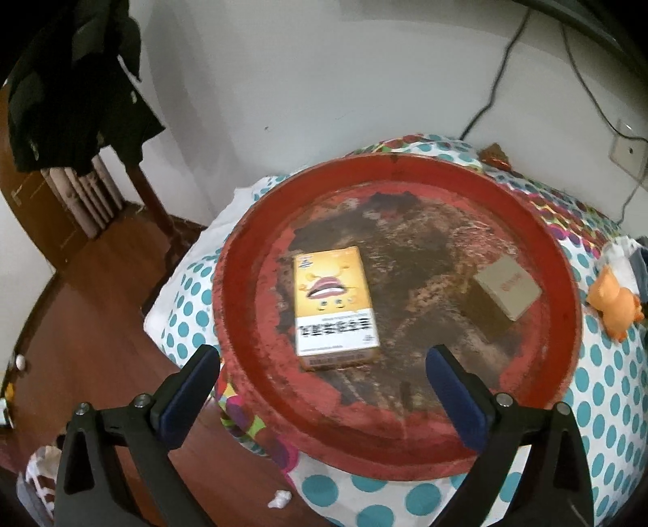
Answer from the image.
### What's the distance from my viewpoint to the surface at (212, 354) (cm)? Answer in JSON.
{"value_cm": 9.4}

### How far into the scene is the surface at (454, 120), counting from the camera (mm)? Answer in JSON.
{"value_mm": 325}

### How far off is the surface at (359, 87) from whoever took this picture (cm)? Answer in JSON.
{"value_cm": 36.5}

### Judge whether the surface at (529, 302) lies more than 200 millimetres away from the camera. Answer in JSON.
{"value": false}

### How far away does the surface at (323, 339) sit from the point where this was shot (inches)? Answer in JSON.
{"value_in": 6.0}

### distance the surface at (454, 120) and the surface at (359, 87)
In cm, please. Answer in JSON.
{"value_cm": 18.4}

